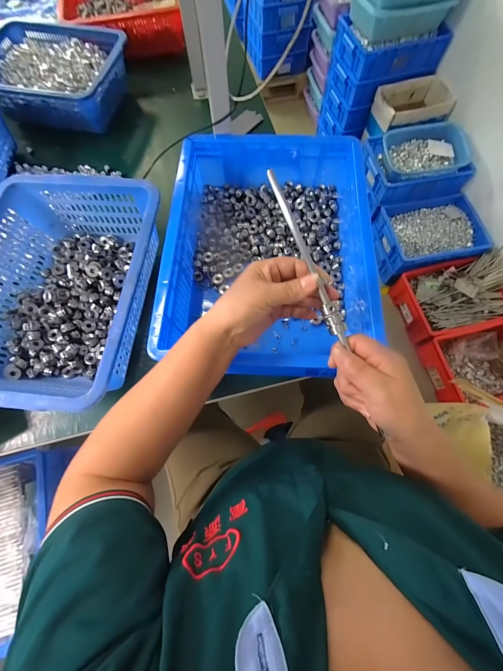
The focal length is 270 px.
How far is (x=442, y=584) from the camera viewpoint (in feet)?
0.503

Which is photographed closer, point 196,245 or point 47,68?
point 196,245

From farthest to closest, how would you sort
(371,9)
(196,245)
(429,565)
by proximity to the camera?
(371,9) > (196,245) > (429,565)

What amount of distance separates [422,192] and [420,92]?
1.583 feet

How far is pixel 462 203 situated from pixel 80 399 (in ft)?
5.768

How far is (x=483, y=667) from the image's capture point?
0.418ft

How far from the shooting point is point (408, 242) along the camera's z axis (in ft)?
3.983

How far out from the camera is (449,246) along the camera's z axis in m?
1.252

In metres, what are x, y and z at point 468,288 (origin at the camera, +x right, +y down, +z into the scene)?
(0.958, -0.208, 1.172)

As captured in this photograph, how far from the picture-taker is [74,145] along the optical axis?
0.640 metres

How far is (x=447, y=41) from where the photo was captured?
122.3 cm

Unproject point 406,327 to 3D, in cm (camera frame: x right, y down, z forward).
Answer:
(73.2, -3.6, 125.1)

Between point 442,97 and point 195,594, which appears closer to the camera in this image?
point 195,594

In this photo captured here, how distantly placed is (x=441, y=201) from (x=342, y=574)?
1718 millimetres

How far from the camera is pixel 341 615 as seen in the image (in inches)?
6.19

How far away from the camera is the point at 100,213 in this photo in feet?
1.562

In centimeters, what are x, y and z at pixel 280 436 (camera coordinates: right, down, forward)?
(7.4, 25.2, 66.6)

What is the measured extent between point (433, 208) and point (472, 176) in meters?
0.186

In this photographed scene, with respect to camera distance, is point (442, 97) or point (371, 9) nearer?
point (371, 9)

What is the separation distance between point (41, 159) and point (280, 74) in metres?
1.962

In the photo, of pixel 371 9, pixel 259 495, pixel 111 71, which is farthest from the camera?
pixel 371 9

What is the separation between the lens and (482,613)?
0.140 metres

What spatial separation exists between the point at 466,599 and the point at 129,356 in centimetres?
44.5
